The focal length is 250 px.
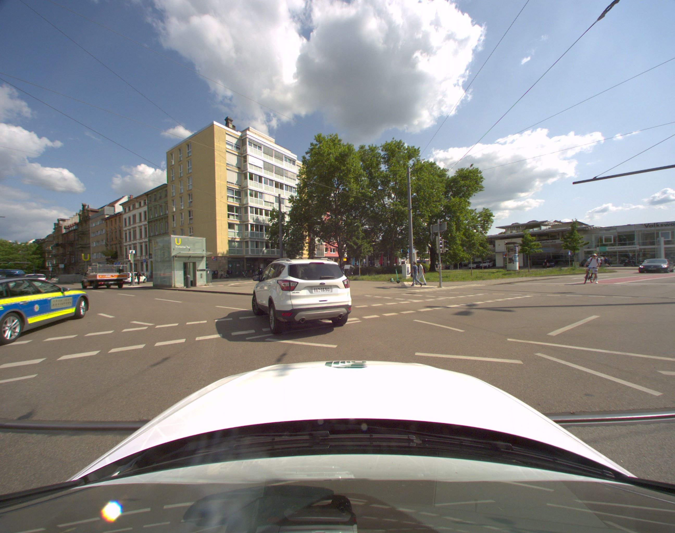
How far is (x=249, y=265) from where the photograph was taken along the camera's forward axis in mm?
41417

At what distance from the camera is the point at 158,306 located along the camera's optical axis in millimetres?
10460

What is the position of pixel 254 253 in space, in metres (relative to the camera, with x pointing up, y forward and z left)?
(1.81, 40.52, 14.14)

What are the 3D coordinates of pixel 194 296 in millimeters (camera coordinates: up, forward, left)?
(-1767, 14465, 8437)

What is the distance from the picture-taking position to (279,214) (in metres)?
32.4

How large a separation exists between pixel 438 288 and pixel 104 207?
3389 inches

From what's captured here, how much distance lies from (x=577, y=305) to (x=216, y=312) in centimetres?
1174

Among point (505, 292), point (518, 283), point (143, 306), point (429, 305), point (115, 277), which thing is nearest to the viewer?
point (429, 305)

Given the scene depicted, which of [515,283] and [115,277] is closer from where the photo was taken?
[515,283]

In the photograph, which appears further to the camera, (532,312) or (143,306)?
(143,306)

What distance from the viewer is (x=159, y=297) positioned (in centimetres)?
1416

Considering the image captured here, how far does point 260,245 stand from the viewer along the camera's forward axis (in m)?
41.6

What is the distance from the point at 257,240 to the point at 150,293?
26534 mm

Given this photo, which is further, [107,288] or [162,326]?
[107,288]

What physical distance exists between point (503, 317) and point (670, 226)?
204 ft

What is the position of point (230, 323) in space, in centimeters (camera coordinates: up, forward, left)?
(-155, 679, 300)

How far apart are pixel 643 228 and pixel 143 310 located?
69.2 m

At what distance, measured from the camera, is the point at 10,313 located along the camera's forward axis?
5.51 metres

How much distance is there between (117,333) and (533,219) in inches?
2979

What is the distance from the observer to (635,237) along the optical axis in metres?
44.3

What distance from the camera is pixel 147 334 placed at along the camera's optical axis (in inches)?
233

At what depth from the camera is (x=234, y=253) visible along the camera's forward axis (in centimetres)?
3923

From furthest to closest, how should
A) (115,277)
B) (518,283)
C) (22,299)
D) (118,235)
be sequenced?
(118,235) → (115,277) → (518,283) → (22,299)
